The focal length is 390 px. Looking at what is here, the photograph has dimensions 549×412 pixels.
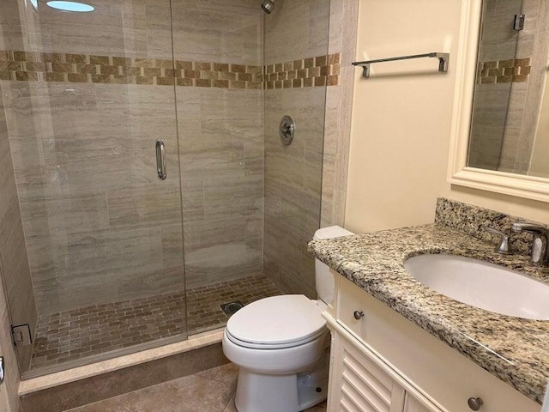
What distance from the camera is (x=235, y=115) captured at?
8.94 ft

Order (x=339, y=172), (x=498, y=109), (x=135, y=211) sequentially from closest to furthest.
(x=498, y=109) → (x=339, y=172) → (x=135, y=211)

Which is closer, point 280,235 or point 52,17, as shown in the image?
point 52,17

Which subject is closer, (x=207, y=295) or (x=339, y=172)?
(x=339, y=172)

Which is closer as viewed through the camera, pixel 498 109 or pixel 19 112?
pixel 498 109

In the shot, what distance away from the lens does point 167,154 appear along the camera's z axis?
255 centimetres

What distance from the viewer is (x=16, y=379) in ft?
5.66

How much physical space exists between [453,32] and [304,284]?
1643 mm

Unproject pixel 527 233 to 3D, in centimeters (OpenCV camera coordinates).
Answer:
(76, 8, 118)

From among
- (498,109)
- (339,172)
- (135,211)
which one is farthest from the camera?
(135,211)

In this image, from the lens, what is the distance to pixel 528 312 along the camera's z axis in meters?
1.04

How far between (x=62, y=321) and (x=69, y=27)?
170 cm

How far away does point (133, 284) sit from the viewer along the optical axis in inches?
103

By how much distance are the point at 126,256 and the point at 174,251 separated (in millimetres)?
314

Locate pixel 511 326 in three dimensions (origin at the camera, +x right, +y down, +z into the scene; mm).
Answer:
(482, 245, 797)

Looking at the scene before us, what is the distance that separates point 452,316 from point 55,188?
227cm

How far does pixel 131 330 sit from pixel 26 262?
0.73 meters

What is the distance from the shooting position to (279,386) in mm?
1722

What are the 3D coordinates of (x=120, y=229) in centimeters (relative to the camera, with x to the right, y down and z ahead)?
(-100, 15, 254)

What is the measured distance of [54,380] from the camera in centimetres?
177

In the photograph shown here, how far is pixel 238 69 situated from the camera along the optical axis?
2.66m

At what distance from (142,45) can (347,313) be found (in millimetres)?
2015

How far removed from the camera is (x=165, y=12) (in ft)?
7.77
